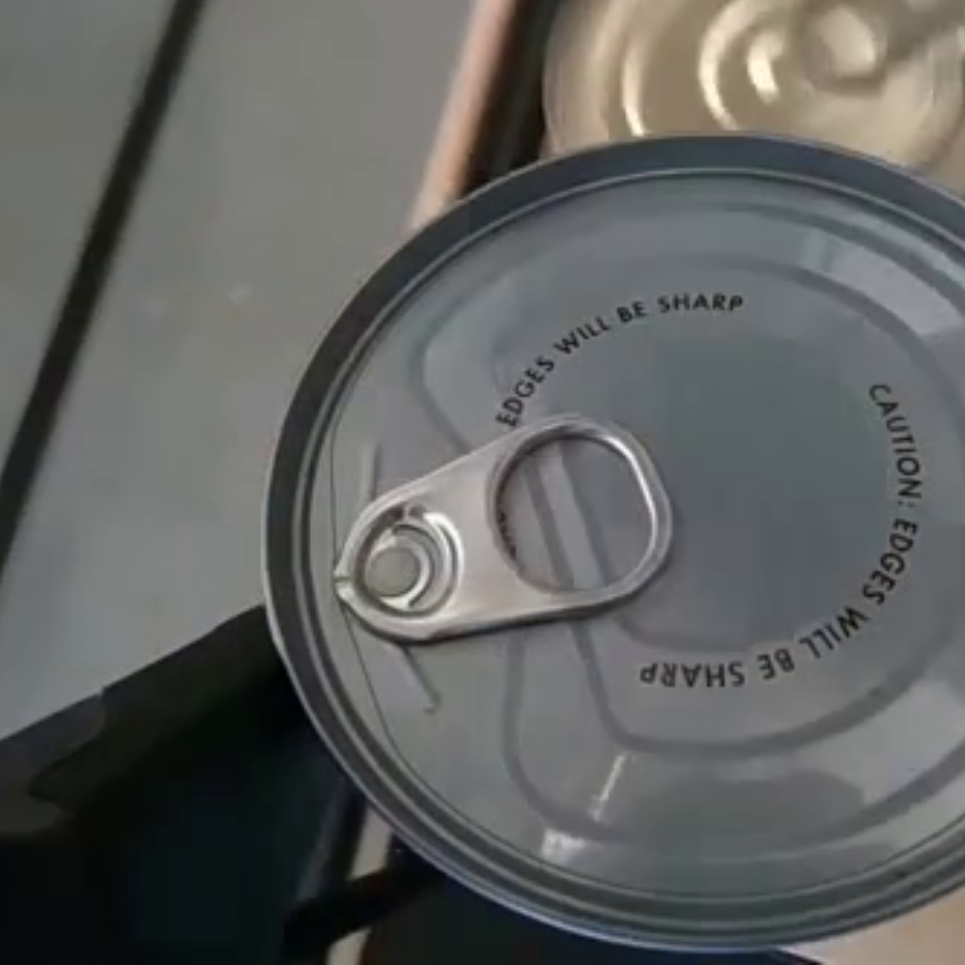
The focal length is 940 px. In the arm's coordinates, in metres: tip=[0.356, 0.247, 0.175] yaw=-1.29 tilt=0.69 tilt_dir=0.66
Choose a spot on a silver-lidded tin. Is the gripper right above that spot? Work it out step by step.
Silver-lidded tin: at (717, 537)
Going straight down, the gripper lands at: (703, 616)
Offset right in the picture: about 0.007 m
Offset up in the picture: about 0.004 m
Picture right, in the arm's axes = (cos(yaw), sin(yaw)) = (cos(-1.29), sin(-1.29)) = (0.277, -0.961)
Picture up, in the arm's axes = (-sin(yaw), cos(yaw)) = (0.961, 0.277)
Move = offset right * picture right + offset up * picture up = 0.007 * (0.277, -0.961) + 0.004 * (0.961, 0.277) = (0.006, -0.006) m
New position = tip + move = (0.356, 0.247) + (0.006, -0.006) = (0.362, 0.241) m
Length of the move = sqrt(0.006^2 + (-0.006)^2) = 0.008 m
Lined up (within 0.02 m)? 0.008 < 0.02, so yes
